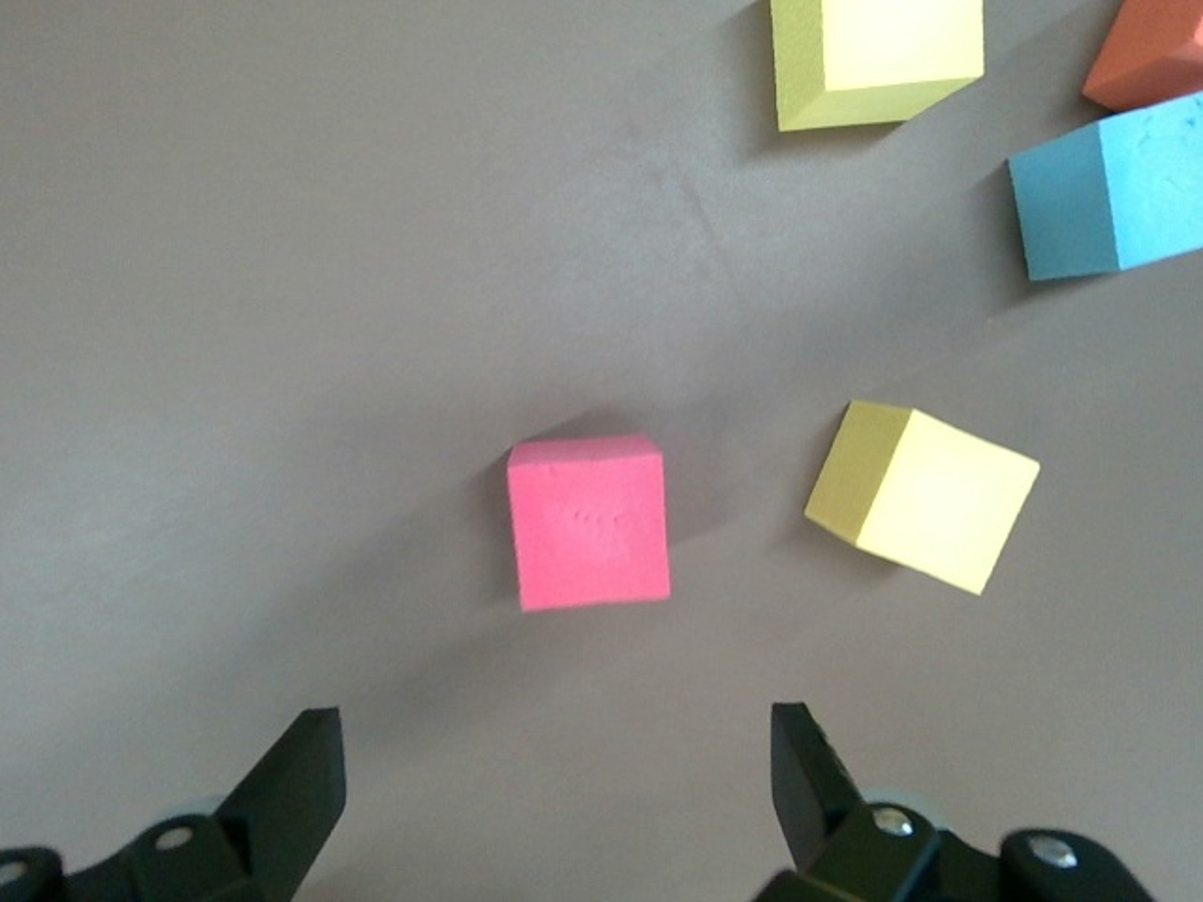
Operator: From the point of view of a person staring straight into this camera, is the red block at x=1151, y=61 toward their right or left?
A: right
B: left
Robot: B
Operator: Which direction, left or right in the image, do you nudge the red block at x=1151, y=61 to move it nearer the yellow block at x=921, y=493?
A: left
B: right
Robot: A
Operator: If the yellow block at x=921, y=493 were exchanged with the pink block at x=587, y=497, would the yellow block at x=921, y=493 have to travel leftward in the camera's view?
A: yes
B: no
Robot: A
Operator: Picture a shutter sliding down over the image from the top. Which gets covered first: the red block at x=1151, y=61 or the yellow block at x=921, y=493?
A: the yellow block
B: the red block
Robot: B
